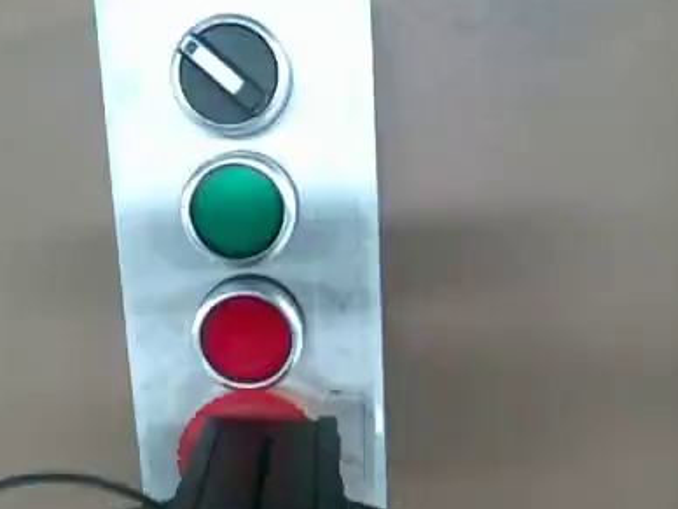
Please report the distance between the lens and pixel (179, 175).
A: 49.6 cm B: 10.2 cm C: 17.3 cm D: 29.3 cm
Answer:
C: 17.3 cm
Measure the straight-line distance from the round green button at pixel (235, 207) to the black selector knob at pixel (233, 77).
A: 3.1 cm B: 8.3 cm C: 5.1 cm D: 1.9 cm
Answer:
A: 3.1 cm
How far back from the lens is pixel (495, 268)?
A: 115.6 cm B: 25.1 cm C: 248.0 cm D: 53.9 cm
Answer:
B: 25.1 cm
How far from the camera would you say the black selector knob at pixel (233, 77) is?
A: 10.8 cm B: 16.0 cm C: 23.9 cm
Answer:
B: 16.0 cm
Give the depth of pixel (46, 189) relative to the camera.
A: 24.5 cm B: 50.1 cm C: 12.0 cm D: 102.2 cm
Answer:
A: 24.5 cm
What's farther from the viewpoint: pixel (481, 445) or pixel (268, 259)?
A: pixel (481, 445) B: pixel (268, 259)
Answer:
A: pixel (481, 445)
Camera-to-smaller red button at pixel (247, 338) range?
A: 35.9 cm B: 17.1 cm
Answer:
B: 17.1 cm
